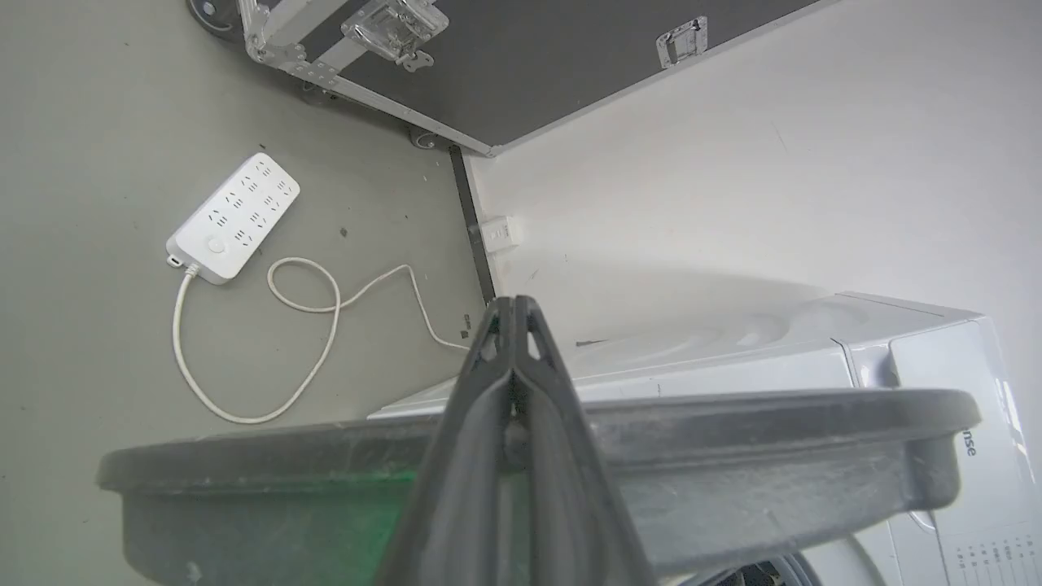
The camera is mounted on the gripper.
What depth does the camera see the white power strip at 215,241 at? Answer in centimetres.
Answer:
58.9
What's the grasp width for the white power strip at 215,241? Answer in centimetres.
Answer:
10.2
